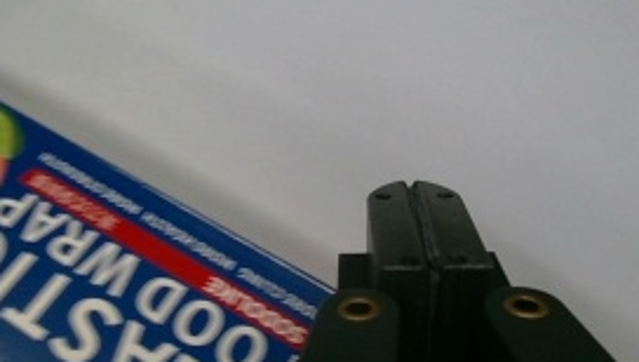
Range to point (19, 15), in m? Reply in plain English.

Roughly 0.234m.

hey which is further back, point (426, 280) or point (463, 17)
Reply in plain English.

Point (463, 17).

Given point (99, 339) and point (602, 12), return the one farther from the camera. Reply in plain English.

I think point (602, 12).

